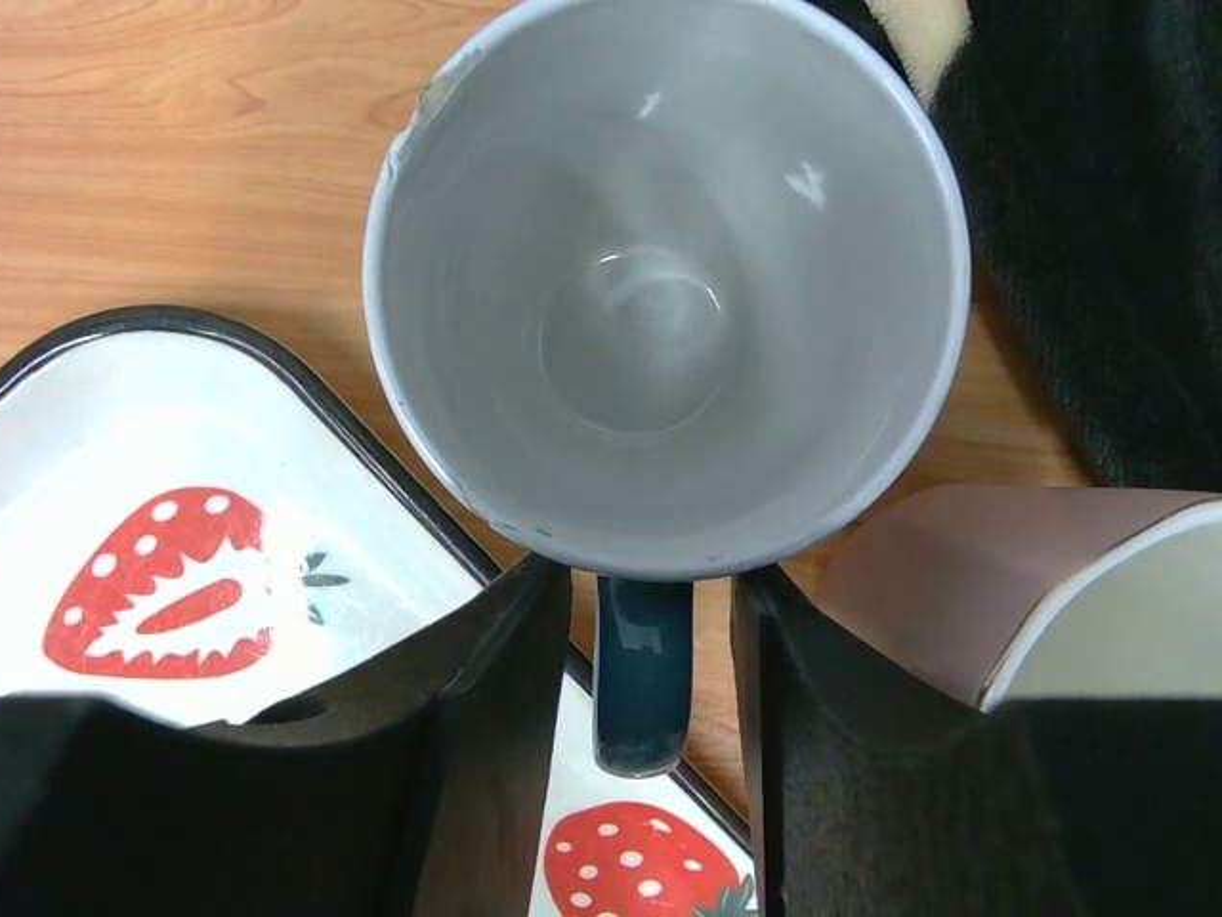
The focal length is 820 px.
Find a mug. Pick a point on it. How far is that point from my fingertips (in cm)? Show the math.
Where the fingertips would meet: at (648, 561), depth ≈ 14.9 cm
Mug: at (669, 247), depth ≈ 15.1 cm
Forward = object depth - fingertip depth = 15.1 - 14.9 = 0.2 cm
Right of the fingertips ≈ 0.4 cm
Down from the fingertips ≈ -5.7 cm
Distance = sqrt(forward^2 + right^2 + down^2) = sqrt(0.2^2 + 0.4^2 + (-5.7)^2) = 5.7 cm
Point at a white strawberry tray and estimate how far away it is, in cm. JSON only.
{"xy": [151, 449], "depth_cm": 19.3}
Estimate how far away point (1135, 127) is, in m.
0.202
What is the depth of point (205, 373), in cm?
18.7
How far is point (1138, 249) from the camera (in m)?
0.204
